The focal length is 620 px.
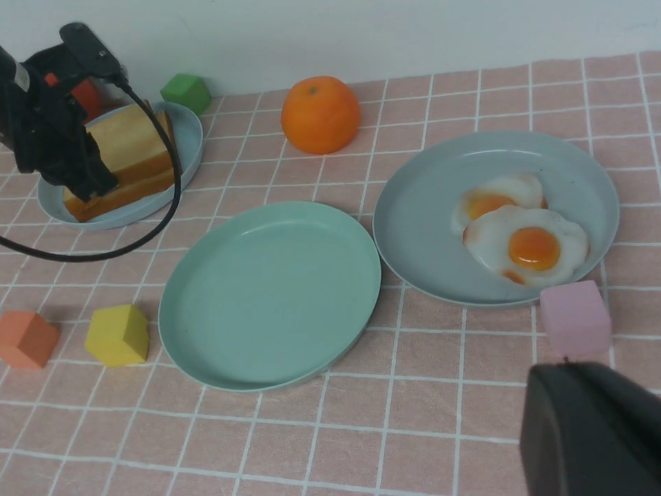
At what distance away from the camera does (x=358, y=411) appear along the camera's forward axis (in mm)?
433

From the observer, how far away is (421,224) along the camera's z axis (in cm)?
52.5

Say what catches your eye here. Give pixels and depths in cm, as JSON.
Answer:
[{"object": "green cube", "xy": [187, 91], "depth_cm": 69.4}, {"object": "pink cube", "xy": [576, 321], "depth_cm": 40.0}]

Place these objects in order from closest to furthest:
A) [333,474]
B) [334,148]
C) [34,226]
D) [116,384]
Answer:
[333,474]
[116,384]
[334,148]
[34,226]

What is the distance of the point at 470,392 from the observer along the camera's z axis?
422 mm

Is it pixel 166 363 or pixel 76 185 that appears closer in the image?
pixel 166 363

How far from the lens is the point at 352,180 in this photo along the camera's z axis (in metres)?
0.586

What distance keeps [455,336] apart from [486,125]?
0.232 metres

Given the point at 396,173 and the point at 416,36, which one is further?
the point at 416,36

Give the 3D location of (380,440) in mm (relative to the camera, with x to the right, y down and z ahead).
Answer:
(33, 129, 416)

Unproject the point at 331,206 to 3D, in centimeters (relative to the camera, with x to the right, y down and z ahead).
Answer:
(0.1, -3.8, 57.1)

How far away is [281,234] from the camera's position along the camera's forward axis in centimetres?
55.9

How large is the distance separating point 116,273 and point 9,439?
16.6 centimetres

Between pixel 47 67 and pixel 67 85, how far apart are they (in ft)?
0.066

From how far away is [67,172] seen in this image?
0.534 meters

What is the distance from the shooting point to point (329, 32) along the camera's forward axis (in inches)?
25.15

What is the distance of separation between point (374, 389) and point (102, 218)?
34.4 cm

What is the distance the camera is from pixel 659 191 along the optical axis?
1.612 feet
